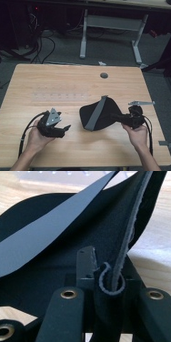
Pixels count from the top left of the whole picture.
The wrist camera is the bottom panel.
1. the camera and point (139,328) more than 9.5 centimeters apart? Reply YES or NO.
NO
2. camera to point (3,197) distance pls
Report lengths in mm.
441 millimeters
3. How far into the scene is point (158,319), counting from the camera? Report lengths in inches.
2.4 inches
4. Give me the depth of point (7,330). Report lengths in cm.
6.1 centimeters
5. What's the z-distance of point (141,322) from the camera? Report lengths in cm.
7.3 centimeters
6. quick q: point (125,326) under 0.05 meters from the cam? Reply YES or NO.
NO
